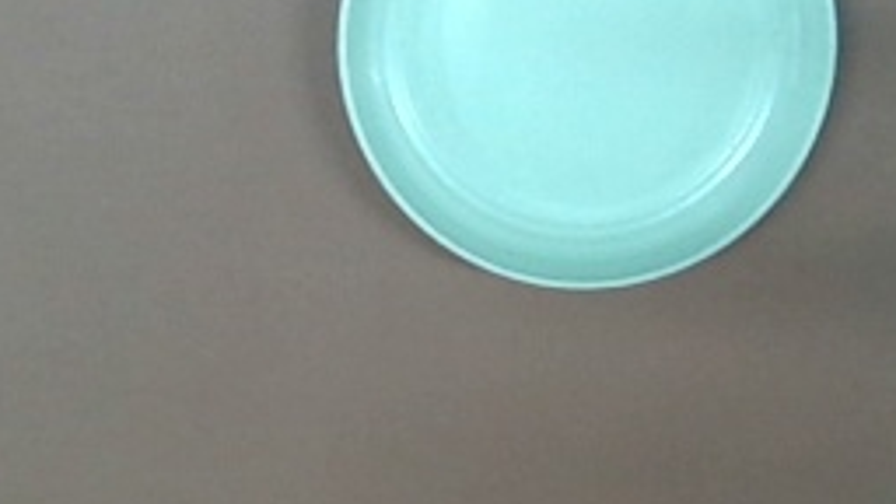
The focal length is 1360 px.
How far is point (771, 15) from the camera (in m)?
0.557
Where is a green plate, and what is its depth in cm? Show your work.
Location: (582, 43)
Opposite edges: (337, 42), (838, 42)
Size in pixels = 838 - 337 = 501 px
Real size ~ 20.1 cm
Distance from the camera = focal length * real size / size in pixels = 1360 * 20.1 / 501 = 54.6 cm
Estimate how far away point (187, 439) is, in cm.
61.1
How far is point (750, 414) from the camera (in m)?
0.611
